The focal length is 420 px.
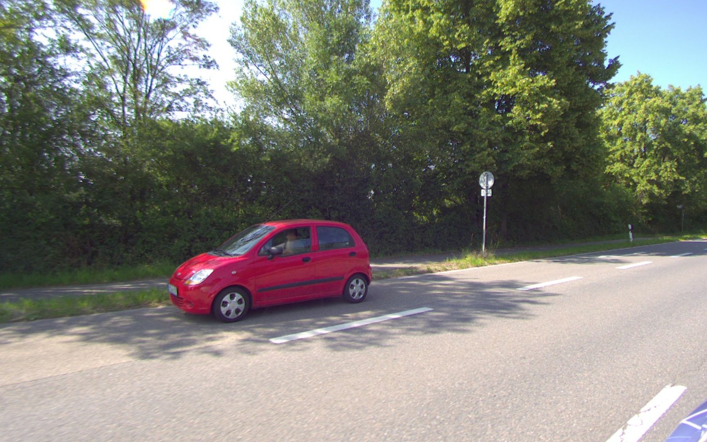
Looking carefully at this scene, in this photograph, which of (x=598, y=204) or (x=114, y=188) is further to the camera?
(x=598, y=204)

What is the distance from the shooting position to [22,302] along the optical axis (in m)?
7.46

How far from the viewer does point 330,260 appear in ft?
24.0

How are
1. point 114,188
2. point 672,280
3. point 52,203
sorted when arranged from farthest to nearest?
point 114,188 > point 52,203 > point 672,280

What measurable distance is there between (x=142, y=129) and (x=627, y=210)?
39077 millimetres

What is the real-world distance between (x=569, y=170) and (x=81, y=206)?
20376 mm

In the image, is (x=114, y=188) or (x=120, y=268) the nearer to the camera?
(x=120, y=268)

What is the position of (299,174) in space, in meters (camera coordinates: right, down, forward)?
(-1.99, -1.66, 15.68)

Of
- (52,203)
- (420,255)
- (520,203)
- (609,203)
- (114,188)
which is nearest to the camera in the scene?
(52,203)

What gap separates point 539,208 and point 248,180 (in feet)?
64.0

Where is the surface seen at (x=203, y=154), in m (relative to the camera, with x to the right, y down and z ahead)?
(-4.73, -2.02, 13.32)

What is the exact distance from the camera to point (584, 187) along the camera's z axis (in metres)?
29.2

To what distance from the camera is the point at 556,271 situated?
12.4 metres

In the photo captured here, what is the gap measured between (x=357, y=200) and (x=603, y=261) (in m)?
9.13

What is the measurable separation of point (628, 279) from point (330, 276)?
8.04m

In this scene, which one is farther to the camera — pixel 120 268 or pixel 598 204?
pixel 598 204

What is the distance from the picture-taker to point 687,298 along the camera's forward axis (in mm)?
7875

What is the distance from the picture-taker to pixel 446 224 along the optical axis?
2039cm

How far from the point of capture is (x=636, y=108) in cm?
3840

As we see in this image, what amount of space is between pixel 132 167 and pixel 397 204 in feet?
34.2

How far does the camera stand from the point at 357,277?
7.70m

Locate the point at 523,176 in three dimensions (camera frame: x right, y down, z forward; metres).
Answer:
(7.84, -1.99, 19.53)

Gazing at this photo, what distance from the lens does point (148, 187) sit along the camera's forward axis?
41.9ft
